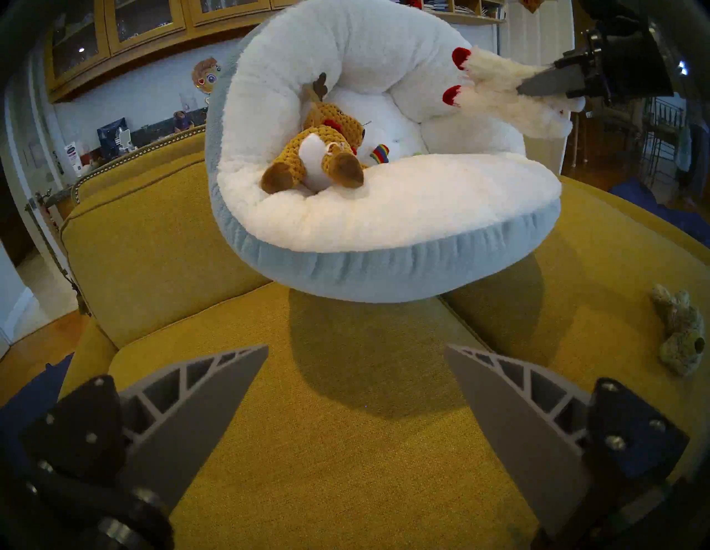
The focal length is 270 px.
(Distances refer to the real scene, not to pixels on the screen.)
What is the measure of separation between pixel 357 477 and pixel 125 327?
20.58 inches

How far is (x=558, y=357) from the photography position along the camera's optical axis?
11.61 inches

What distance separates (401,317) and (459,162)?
0.664 feet

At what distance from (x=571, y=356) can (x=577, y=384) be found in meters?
0.035

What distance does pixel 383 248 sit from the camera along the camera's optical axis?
0.680ft

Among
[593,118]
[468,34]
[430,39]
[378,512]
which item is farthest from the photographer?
[593,118]

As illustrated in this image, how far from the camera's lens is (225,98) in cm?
24.2

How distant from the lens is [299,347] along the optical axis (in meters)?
0.340

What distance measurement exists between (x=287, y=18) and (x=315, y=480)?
0.470 m

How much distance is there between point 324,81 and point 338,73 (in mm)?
50

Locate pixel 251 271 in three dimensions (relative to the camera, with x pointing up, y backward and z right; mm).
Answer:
(8, -501, -197)

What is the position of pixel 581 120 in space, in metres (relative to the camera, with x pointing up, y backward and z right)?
(1.636, -2.329, 2.380)

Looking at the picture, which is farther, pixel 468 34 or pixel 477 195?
pixel 468 34

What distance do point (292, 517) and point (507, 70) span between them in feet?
1.587

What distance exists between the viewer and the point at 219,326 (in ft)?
1.328

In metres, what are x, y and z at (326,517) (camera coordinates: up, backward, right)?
(-0.200, -0.194, -0.024)

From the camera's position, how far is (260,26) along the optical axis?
25.3 cm

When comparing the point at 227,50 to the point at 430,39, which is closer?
the point at 430,39

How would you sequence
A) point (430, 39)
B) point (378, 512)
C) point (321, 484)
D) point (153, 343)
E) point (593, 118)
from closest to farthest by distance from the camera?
point (378, 512)
point (321, 484)
point (430, 39)
point (153, 343)
point (593, 118)

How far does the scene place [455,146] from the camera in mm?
473

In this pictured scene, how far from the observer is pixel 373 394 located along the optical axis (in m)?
0.279

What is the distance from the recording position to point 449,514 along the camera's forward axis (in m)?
0.184
